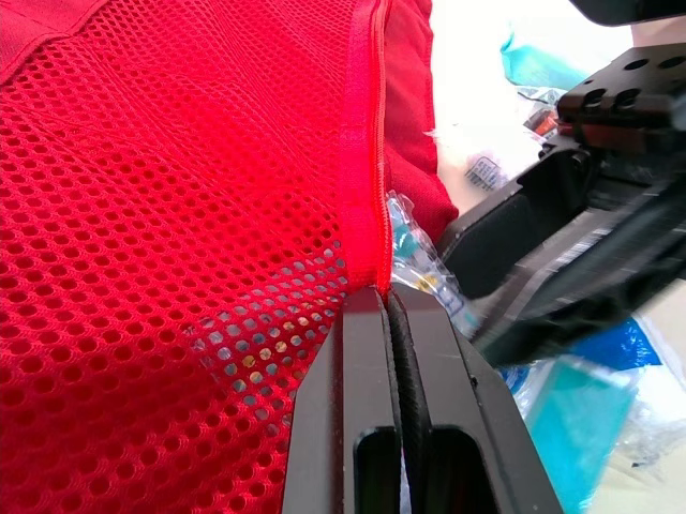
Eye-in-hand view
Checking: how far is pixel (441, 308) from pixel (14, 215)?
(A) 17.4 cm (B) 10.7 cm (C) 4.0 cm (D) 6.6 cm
(B) 10.7 cm
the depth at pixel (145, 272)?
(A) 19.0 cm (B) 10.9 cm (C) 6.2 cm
(B) 10.9 cm
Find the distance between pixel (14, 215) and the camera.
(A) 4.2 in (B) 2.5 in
(A) 4.2 in
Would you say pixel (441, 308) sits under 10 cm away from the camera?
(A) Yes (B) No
(A) Yes
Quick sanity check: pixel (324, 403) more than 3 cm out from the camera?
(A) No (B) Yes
(B) Yes
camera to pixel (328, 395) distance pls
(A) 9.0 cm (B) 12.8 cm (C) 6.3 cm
(C) 6.3 cm
